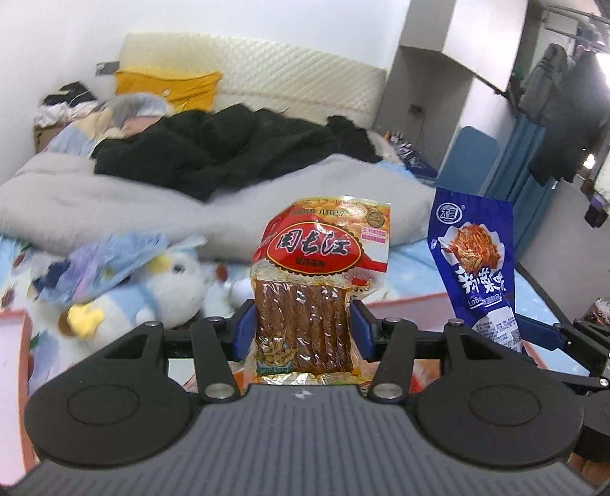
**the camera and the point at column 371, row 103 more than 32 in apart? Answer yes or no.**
Yes.

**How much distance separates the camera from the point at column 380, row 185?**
33.8 in.

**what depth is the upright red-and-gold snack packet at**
6.0 in.

